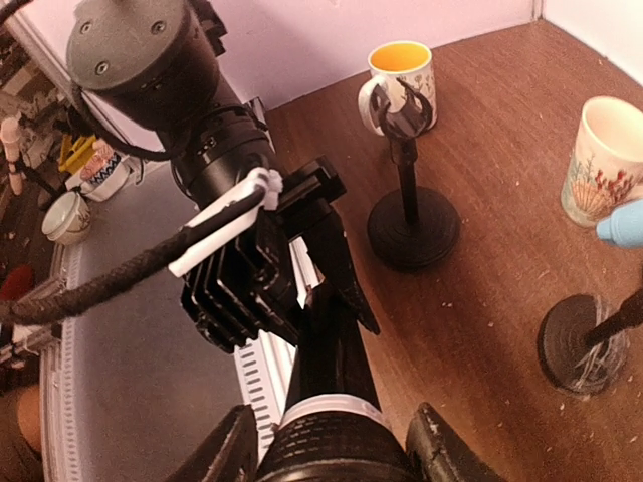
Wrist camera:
The surface at (x=281, y=135) sits 0.571 m from the camera.
The surface at (x=404, y=359) appears at a camera distance of 0.335 m.
In this image, the depth of the surface at (x=257, y=52) is roughly 0.575 m.
The distance between the lens and the surface at (x=430, y=16) is 0.596 m.
